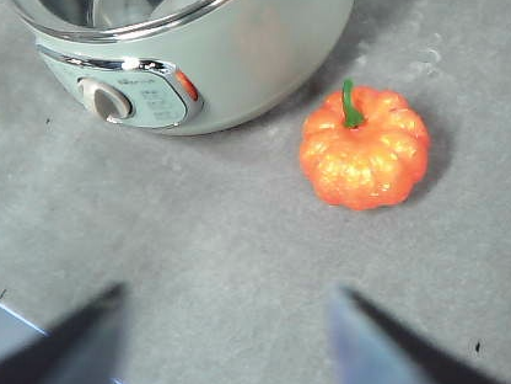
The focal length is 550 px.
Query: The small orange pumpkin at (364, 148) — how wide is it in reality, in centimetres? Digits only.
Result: 8.0
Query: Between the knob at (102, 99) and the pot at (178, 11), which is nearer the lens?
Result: pot
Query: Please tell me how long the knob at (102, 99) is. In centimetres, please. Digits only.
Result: 3.8
